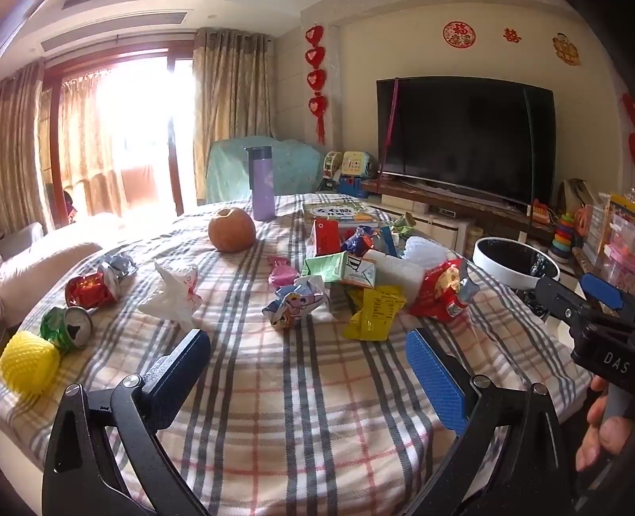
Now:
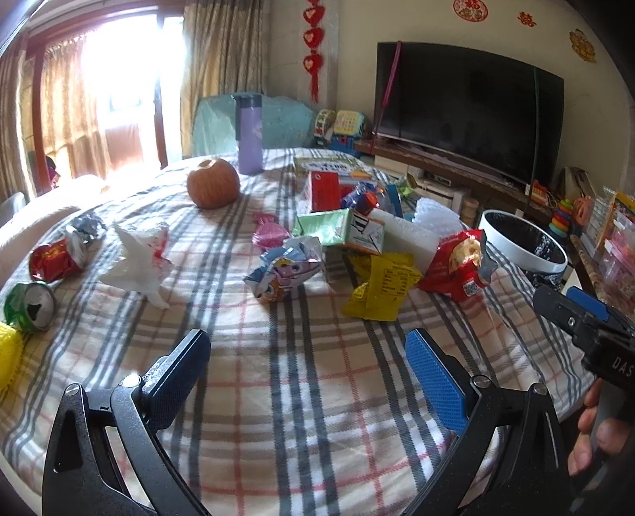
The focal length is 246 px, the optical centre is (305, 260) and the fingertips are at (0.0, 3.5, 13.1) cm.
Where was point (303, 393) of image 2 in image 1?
[309, 396]
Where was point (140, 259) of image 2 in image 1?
[177, 293]
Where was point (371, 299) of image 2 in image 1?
[365, 323]
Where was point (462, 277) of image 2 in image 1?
[445, 301]
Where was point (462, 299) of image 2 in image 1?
[448, 320]
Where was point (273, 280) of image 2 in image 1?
[286, 311]
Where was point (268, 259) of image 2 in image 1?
[282, 294]
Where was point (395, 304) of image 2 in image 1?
[385, 326]
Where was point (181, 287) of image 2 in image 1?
[208, 318]
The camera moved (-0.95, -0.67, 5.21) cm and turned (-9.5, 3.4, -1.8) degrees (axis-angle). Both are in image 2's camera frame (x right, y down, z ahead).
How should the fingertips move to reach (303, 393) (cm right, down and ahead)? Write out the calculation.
In image 1: (309, 396)
Lens distortion: too large to triangulate
Depth ≈ 14.7 cm
Right of the camera ≈ -0.2 cm
Down from the camera ≈ 8.8 cm
From the fingertips = (right, down, depth) − fingertips = (-0.2, 8.8, 14.7) − (0.0, 3.5, 13.1) = (-0.2, 5.3, 1.6) cm
If I closed now, would that point be between the fingertips? no
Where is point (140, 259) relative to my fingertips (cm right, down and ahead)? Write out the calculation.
In image 1: (177, 293)
Lens distortion: too large to triangulate
Depth ≈ 17.1 cm
Right of the camera ≈ -13.7 cm
Down from the camera ≈ -0.1 cm
From the fingertips = (right, down, depth) − fingertips = (-13.7, -0.1, 17.1) − (0.0, 3.5, 13.1) = (-13.7, -3.6, 4.0) cm
If I closed now, would that point be between the fingertips? no
